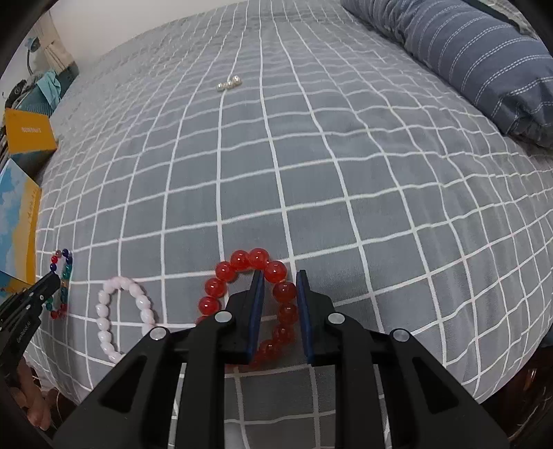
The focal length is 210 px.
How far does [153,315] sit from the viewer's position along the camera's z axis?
0.12 m

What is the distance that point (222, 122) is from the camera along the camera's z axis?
0.677ft

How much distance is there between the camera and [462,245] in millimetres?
137

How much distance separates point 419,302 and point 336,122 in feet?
0.60

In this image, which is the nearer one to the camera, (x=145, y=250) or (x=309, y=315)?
(x=309, y=315)

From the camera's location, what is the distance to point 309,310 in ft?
0.26

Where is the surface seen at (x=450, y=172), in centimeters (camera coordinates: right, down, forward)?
(17.6, -5.5, 16.7)

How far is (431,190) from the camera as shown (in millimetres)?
159

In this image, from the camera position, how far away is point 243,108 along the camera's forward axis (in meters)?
0.21

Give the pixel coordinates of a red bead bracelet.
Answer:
[241,266]

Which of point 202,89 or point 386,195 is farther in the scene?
point 202,89

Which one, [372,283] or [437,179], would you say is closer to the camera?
[372,283]

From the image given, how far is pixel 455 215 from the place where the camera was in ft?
0.49

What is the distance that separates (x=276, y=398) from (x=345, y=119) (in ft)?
0.82

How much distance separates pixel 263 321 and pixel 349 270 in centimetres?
6.7

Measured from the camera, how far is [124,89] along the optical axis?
13.28 inches

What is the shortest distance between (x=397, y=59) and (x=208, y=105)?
41.3 cm

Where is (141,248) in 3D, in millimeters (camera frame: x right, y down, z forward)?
(-119, 20, 150)
